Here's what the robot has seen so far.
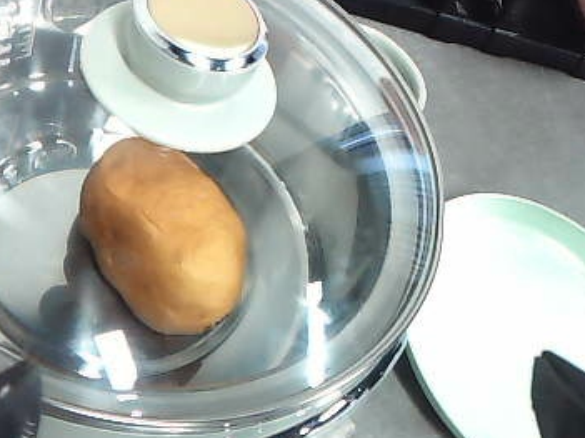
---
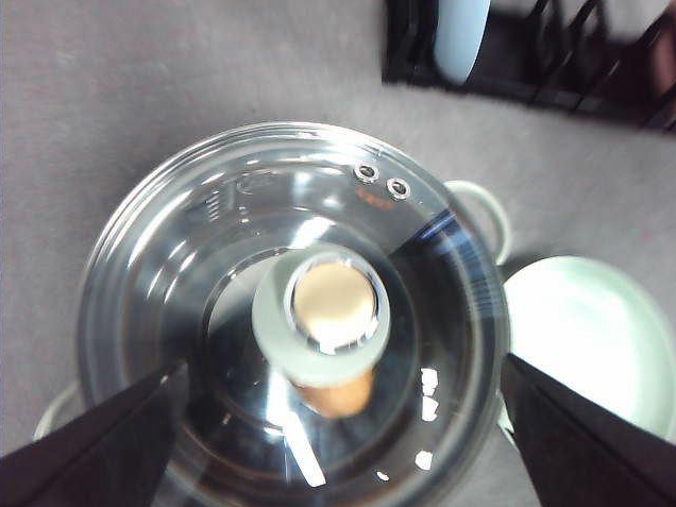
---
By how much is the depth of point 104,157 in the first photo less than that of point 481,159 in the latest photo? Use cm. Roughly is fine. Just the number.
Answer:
17
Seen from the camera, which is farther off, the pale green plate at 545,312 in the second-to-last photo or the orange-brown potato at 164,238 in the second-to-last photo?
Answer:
pale green plate
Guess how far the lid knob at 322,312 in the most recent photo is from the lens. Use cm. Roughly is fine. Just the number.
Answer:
22
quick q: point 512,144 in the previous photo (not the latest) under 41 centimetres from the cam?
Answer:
No
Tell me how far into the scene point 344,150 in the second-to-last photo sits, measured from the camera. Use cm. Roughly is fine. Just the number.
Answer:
37
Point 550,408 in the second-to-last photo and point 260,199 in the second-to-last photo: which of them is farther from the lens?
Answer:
point 260,199 in the second-to-last photo
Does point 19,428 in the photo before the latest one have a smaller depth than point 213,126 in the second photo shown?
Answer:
Yes
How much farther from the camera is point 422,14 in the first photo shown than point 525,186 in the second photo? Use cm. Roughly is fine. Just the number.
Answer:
12
